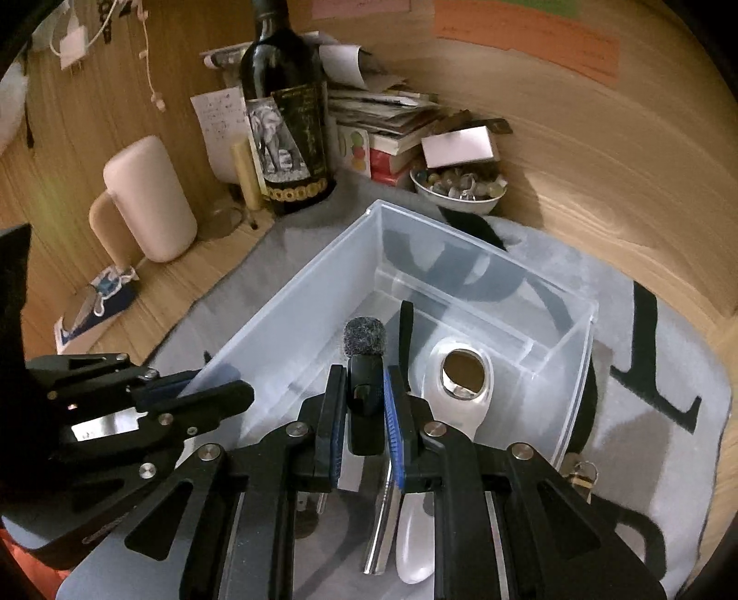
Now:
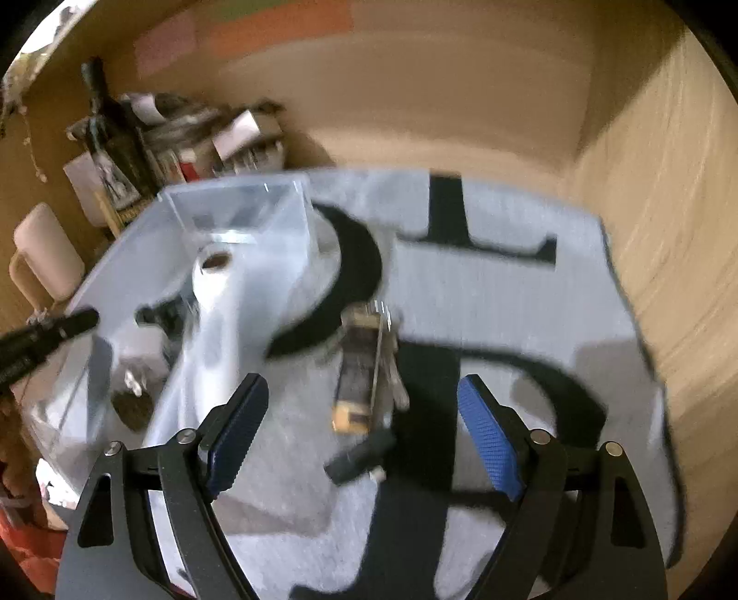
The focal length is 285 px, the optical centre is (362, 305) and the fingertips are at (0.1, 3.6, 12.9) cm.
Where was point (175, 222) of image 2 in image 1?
[374, 247]
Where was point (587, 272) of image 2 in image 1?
[709, 440]
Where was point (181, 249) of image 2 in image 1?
[368, 282]
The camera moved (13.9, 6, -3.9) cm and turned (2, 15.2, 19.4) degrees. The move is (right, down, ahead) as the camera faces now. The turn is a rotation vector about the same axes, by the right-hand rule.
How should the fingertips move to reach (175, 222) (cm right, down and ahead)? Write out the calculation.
Match in image 1: (374, 247)
Lens distortion: too large to triangulate
Depth by eye ≈ 24.5 cm
Right of the camera ≈ -19.8 cm
Down from the camera ≈ -8.8 cm
From the fingertips = (right, down, depth) - fingertips = (-19.8, -8.8, 24.5) - (0.1, 3.6, 12.9) = (-19.9, -12.4, 11.6) cm
Between the fingers? no
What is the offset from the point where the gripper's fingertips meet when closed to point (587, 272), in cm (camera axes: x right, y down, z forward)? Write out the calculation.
Match in image 1: (709, 440)
Lens distortion: too large to triangulate
Depth by eye ≈ 22.5 cm
Right of the camera ≈ 23.4 cm
Down from the camera ≈ -3.5 cm
From the fingertips = (right, down, depth) - fingertips = (23.4, -3.5, 22.5) - (0.1, 3.6, 12.9) = (23.3, -7.1, 9.6) cm
Between the fingers? no
